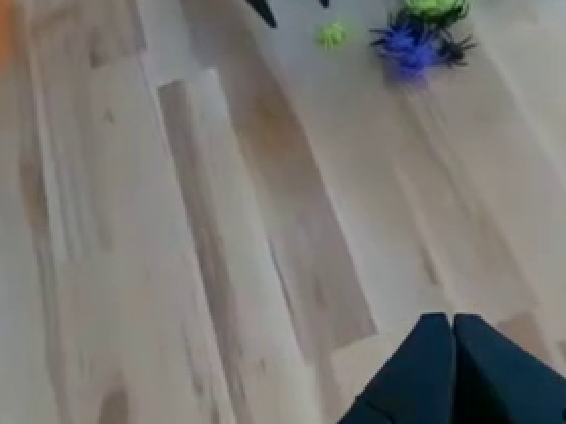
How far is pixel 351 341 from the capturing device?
1.189 feet

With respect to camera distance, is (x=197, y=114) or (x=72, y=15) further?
(x=72, y=15)

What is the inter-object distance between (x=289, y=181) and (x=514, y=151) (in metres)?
0.142

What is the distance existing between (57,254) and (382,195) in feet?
0.682

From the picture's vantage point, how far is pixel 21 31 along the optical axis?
21.78 inches

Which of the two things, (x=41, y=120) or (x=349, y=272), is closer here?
(x=349, y=272)

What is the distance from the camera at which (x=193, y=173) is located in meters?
0.445

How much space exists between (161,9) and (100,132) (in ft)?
0.378

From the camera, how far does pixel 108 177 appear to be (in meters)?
0.462

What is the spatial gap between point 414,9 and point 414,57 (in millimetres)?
46

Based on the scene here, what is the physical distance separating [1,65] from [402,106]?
31.2 centimetres

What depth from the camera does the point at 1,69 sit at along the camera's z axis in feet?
1.766

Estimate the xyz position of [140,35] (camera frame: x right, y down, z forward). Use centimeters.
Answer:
(-10.2, -13.2, 51.9)

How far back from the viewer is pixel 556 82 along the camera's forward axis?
1.330 ft

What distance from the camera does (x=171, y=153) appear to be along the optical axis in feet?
1.504

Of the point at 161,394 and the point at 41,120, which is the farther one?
the point at 41,120

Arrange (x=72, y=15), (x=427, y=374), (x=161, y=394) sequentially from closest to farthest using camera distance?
(x=427, y=374), (x=161, y=394), (x=72, y=15)

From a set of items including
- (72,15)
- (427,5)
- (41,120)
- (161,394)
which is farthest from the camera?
(72,15)

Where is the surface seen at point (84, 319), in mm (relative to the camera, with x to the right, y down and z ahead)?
(-115, 64, 415)

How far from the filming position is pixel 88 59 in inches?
20.49

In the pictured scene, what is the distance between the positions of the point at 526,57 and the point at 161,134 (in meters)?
0.251

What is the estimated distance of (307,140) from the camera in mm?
434

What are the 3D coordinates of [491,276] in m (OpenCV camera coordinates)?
(0.118, 0.036, 0.357)
